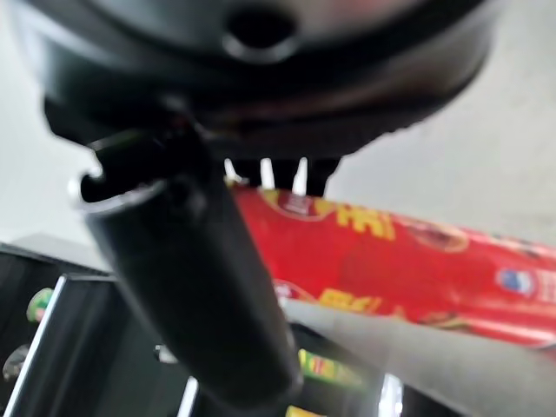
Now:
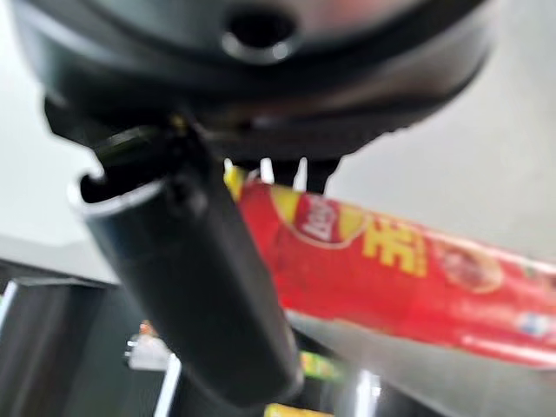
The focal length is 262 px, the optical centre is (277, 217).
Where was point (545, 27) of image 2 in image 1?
[535, 37]
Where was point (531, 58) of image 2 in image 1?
[522, 66]
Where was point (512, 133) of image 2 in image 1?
[504, 136]
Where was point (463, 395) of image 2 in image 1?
[456, 382]
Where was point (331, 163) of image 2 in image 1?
on the gripper
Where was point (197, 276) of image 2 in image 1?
on the gripper
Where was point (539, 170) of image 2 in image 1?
[524, 170]
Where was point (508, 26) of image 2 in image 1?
[505, 36]
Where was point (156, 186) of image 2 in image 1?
on the gripper
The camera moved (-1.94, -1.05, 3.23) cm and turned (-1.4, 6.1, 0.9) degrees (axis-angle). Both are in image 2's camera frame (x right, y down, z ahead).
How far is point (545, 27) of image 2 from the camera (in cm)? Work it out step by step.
Match in image 1: (535, 37)
Lens distortion: too large to triangulate
Estimated depth: about 19.1 cm
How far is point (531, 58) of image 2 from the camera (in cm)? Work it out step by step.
Match in image 1: (522, 66)
Lens distortion: small
With the camera's turn undone = (522, 66) rotated by (1.4, -6.1, -0.9) degrees = (475, 67)
Shift in x = 475 - 531 = -56 px
Pixels from centre = 475 - 277 = 198 px
Depth = (focal length * move right - pixels from centre * move ahead) / shift = (262 * (-1.94) - 198 * 3.23) / (-56) = (-508.28 - 639.54) / (-56) = -1147.82 / (-56) = 20.5 cm
